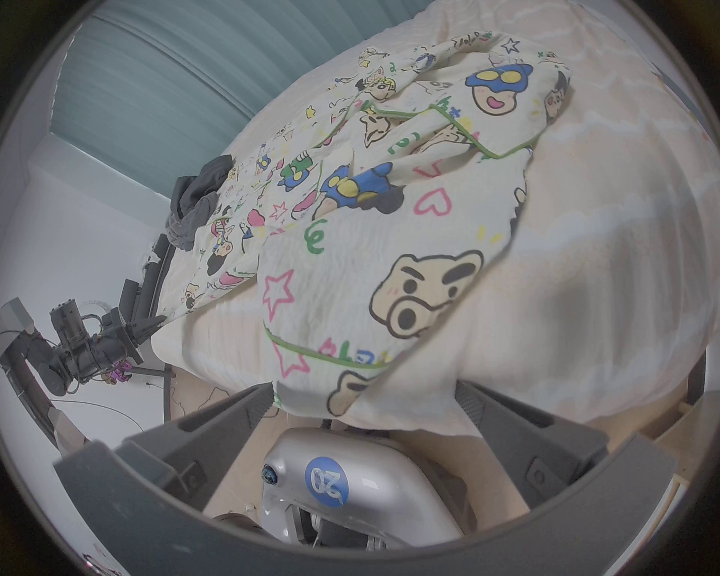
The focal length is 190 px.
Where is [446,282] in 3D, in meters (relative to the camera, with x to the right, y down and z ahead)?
(0.039, -0.003, 0.082)

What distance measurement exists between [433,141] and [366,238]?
0.08 m

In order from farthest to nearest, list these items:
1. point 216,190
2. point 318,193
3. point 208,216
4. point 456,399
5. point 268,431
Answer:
point 268,431, point 216,190, point 208,216, point 318,193, point 456,399

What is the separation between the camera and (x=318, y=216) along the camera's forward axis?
0.11 metres

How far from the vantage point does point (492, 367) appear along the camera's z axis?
0.07 metres

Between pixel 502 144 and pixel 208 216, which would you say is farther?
pixel 208 216

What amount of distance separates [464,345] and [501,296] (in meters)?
0.03

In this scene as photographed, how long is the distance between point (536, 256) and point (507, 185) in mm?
42

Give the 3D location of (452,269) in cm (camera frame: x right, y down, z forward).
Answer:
(4.1, -0.8, 8.2)

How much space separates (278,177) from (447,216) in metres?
0.23

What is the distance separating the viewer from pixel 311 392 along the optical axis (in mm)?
89

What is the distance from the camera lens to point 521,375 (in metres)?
0.07

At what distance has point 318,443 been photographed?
303mm

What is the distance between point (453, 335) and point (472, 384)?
25 millimetres

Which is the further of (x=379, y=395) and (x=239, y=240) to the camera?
(x=239, y=240)

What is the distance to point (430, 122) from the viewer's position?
103mm

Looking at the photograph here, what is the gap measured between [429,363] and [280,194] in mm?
226

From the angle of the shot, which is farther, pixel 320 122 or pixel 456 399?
pixel 320 122

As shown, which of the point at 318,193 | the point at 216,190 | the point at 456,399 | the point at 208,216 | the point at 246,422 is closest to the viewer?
the point at 246,422

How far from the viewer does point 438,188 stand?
9.7 cm

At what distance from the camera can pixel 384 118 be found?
0.14 m

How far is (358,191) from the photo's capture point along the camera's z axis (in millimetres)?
109

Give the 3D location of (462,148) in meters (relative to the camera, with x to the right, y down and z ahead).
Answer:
(0.064, -0.087, 0.096)
